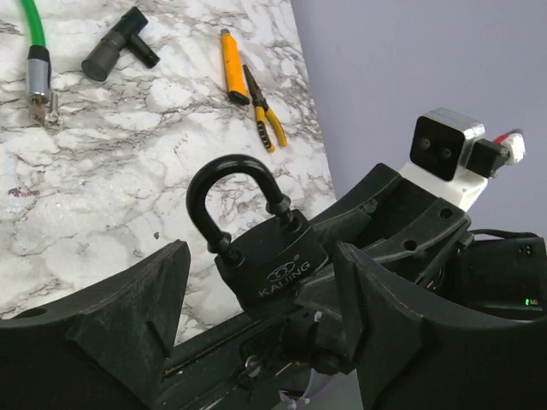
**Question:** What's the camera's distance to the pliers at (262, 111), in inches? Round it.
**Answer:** 24

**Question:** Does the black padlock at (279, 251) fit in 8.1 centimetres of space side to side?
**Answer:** yes

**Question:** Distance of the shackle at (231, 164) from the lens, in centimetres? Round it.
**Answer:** 14

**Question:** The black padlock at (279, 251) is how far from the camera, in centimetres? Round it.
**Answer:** 17

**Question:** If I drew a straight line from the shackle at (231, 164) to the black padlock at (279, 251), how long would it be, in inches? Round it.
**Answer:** 2

